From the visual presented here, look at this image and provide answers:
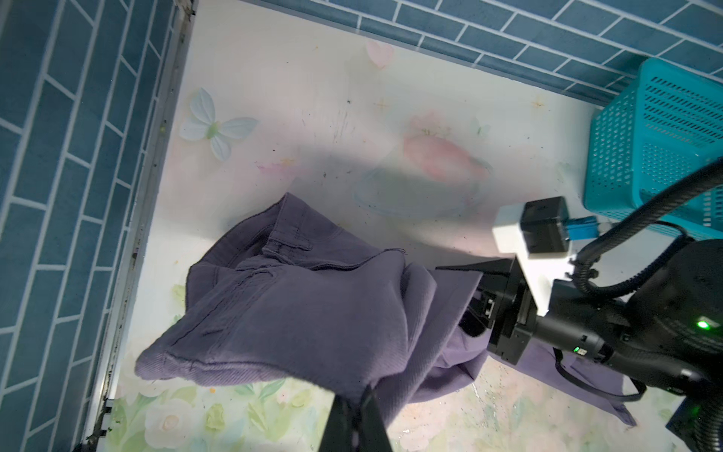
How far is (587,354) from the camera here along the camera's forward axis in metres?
0.21

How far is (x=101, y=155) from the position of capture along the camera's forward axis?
346 mm

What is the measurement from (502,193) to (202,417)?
628 mm

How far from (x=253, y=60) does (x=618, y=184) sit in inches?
26.27

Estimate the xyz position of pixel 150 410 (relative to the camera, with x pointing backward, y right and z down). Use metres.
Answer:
(-0.364, -0.293, 0.223)

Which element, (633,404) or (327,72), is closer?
(327,72)

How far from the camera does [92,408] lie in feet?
1.22

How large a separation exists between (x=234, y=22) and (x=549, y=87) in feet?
2.09

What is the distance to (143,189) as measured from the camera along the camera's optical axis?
400mm

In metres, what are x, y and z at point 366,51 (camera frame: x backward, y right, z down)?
(-0.473, 0.027, -0.338)

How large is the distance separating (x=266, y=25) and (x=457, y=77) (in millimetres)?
368

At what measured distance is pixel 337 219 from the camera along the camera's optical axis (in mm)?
433

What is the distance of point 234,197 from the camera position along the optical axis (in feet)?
1.34

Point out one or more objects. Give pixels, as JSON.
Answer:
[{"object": "trousers", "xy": [297, 313]}]

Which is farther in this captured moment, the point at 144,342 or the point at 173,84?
the point at 173,84

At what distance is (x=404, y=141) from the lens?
18.43 inches

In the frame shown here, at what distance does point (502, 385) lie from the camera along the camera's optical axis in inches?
18.08

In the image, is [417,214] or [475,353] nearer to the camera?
[475,353]
